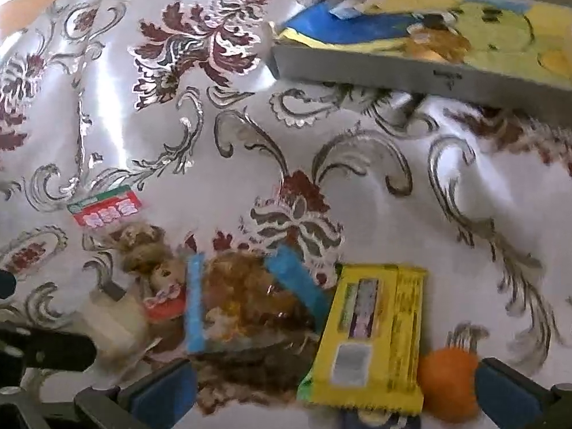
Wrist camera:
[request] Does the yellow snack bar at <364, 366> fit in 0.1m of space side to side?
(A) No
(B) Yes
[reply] B
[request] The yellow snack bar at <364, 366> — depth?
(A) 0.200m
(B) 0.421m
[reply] A
